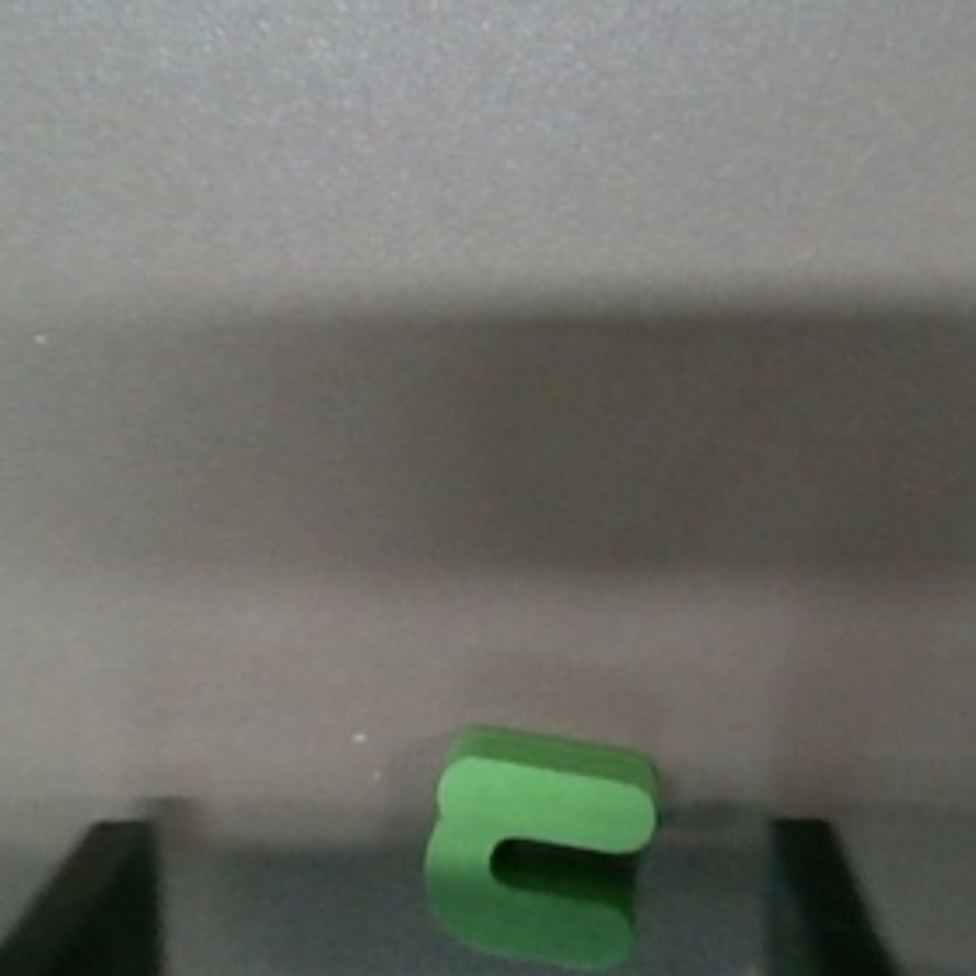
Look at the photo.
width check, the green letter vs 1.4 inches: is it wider No.
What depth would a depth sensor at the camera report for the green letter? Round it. 6 inches.
